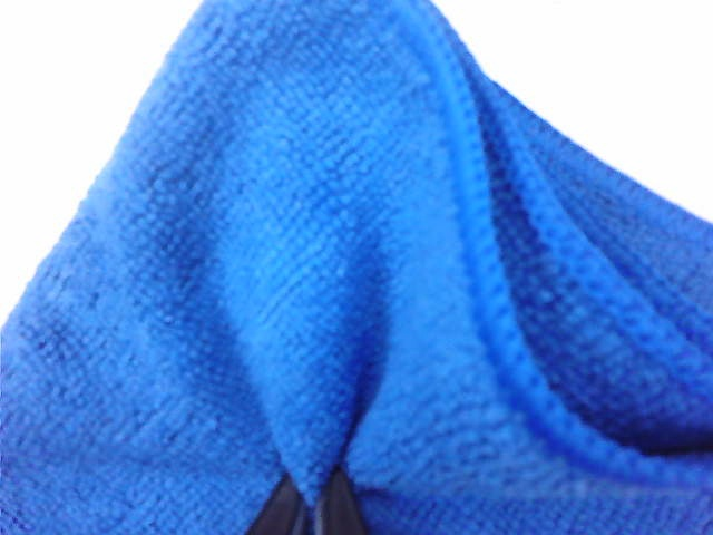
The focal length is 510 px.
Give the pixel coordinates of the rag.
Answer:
[335, 256]

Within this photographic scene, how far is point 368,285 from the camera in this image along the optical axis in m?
0.09

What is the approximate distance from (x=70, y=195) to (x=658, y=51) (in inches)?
5.19

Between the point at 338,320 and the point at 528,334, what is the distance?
34 millimetres

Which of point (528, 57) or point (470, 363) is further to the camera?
point (528, 57)

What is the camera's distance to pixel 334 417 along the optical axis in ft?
0.31

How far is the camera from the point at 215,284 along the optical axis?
0.10 m

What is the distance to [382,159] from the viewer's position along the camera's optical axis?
90mm

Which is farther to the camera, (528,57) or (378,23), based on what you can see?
(528,57)

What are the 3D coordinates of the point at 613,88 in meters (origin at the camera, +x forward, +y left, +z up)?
(0.103, -0.051, 0.036)

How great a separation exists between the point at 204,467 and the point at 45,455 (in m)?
0.04

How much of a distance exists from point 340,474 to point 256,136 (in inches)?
2.36

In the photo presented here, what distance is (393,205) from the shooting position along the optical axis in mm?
91

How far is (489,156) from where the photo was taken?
89mm

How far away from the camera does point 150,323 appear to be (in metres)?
0.10

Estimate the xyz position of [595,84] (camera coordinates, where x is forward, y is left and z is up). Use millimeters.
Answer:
(103, -47, 37)

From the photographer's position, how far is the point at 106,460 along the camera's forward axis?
0.11 m
